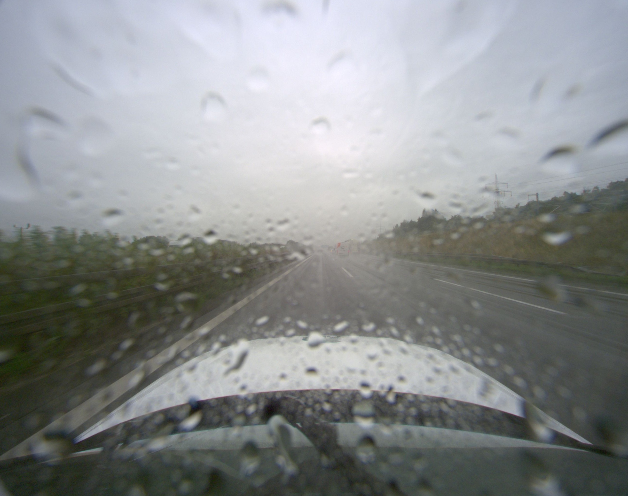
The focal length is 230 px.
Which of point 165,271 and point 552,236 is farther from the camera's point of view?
point 552,236

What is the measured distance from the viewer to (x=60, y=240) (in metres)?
4.08

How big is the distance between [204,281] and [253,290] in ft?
5.50

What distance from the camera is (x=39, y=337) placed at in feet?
11.6

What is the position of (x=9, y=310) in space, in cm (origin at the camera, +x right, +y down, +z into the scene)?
(-409, 83, 310)

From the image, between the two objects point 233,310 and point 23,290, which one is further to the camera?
point 233,310

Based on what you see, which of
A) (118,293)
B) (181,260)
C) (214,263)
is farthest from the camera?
(214,263)

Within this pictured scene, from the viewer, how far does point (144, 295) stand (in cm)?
532

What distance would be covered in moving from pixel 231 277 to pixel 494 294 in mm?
9446

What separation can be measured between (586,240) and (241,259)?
21.6 metres

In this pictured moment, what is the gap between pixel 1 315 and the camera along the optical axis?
3.08 metres

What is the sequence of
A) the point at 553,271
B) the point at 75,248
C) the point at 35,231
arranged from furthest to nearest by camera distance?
the point at 553,271 > the point at 75,248 > the point at 35,231

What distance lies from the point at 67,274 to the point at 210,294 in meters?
3.67

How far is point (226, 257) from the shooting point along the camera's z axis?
34.8 ft

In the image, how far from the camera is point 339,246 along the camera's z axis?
36.3 meters

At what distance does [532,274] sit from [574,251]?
5143 millimetres

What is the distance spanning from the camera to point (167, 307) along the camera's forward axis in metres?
5.90

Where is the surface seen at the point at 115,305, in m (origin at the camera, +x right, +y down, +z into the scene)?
(-3.94, 1.12, 4.55)

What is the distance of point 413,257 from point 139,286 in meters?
30.6

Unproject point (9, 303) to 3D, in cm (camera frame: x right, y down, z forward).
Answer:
(-419, 76, 319)

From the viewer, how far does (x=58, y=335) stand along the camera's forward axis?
3580mm

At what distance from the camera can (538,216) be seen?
76.8 feet
